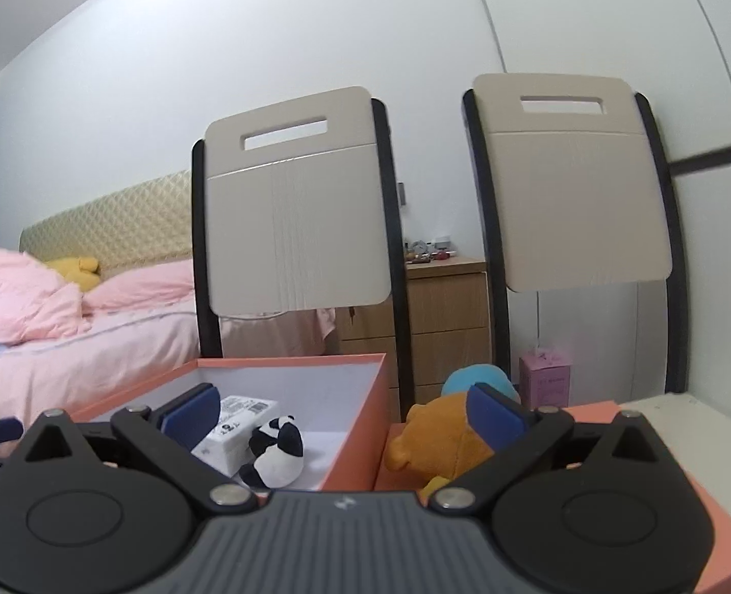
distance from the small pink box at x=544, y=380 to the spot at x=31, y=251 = 250.1 cm
